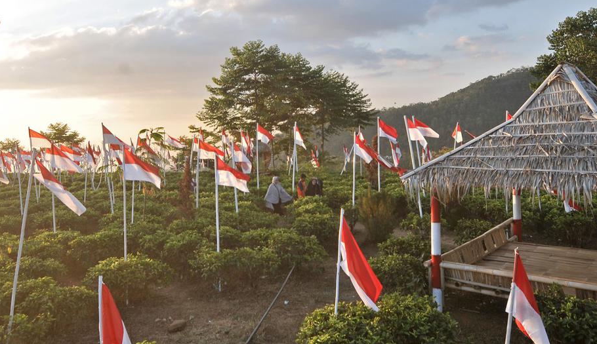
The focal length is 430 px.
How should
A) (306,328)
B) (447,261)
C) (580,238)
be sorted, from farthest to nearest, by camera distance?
(580,238) > (447,261) > (306,328)

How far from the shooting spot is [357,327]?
519cm

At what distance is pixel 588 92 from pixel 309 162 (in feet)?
83.1

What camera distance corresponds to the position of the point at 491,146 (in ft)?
22.9

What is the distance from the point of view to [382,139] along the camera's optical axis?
4072 cm

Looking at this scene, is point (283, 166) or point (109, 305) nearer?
point (109, 305)

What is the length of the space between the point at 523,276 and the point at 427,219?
8.22 m

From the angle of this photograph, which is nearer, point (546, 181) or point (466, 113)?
point (546, 181)

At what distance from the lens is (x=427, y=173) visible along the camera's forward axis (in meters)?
7.46

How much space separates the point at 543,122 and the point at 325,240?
22.7ft

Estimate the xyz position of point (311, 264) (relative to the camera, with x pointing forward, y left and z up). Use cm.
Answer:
(1021, -31, -220)

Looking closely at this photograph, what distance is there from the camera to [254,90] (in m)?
34.2

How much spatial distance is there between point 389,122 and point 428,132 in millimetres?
67890

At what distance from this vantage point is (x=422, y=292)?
755 centimetres

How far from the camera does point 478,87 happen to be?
3072 inches

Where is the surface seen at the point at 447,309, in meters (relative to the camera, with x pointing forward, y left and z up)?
(7.77, -2.73, -2.52)

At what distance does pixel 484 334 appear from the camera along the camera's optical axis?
684cm

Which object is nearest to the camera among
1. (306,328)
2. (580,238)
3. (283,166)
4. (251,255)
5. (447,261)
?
(306,328)

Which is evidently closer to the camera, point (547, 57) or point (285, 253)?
point (285, 253)

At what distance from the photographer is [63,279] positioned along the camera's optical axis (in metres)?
10.2

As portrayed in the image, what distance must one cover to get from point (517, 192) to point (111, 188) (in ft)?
40.9

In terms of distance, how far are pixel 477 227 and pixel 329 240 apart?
4016mm

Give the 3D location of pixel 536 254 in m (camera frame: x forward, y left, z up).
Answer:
(8.32, -4.67, -1.62)
